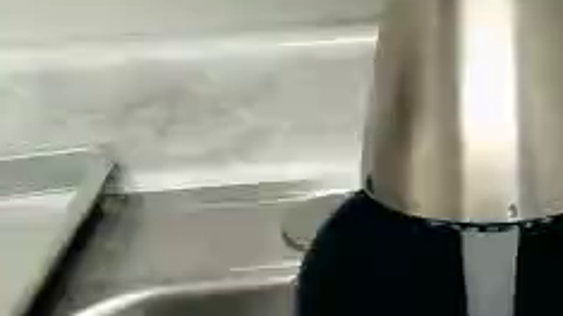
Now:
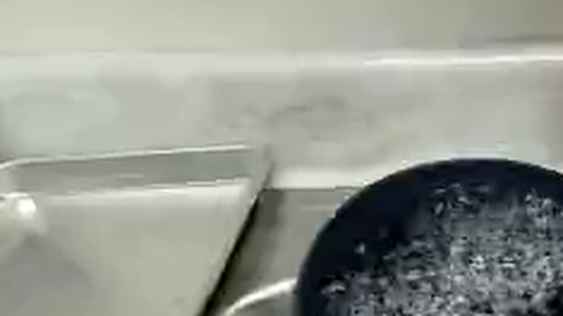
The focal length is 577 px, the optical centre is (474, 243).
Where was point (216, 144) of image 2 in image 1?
[54, 149]
